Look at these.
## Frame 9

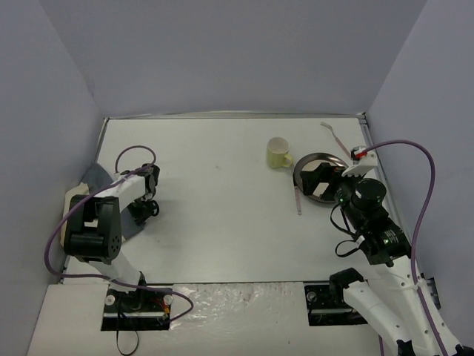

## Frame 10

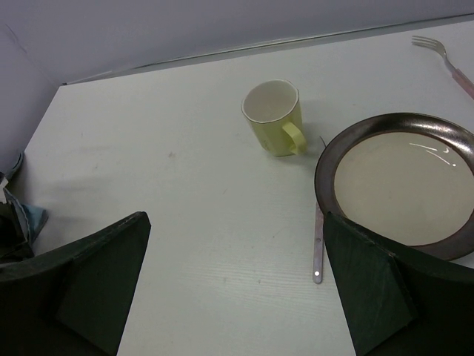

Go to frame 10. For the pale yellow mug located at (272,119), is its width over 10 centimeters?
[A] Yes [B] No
B
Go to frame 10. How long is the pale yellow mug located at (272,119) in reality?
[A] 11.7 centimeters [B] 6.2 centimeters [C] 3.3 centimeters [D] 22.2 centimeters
A
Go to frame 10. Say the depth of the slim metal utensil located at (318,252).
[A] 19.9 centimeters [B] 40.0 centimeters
B
